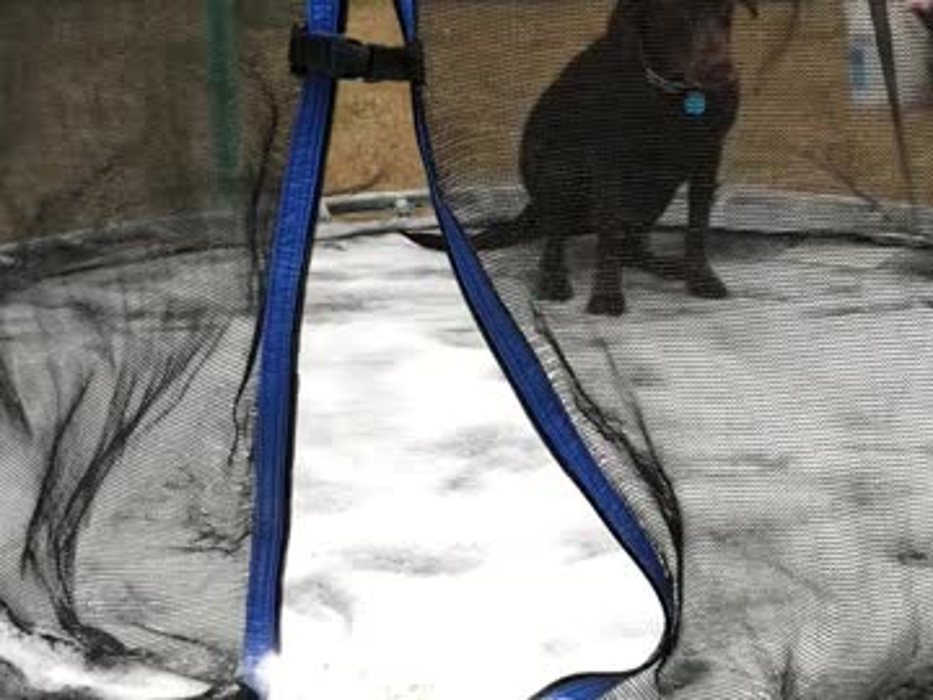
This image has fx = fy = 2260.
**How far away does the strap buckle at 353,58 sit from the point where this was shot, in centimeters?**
164.4 cm

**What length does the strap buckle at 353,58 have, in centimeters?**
9.5 cm

